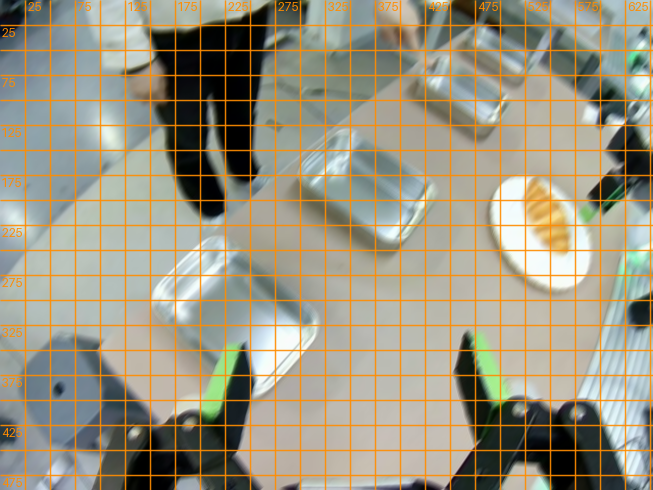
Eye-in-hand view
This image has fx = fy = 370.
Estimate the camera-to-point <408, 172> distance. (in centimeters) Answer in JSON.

{"result_cm": 54.1}

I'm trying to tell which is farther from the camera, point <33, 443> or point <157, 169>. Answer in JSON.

{"result": "point <157, 169>"}

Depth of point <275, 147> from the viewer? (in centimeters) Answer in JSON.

{"result_cm": 173.6}

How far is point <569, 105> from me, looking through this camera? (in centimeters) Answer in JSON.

{"result_cm": 77.7}

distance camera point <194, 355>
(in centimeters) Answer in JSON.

{"result_cm": 44.3}

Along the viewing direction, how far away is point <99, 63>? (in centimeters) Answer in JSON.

{"result_cm": 194.2}

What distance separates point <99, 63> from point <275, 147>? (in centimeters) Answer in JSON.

{"result_cm": 150.8}

